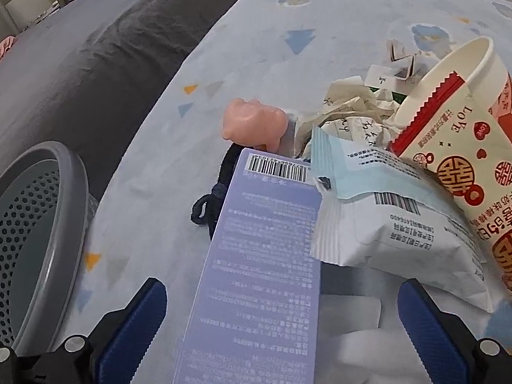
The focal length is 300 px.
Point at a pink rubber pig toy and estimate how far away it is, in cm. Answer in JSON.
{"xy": [251, 123], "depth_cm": 17.0}
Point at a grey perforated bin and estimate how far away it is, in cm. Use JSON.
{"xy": [40, 221], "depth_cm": 31.1}
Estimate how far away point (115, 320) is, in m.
0.077
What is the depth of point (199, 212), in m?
0.175
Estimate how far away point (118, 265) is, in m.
0.174
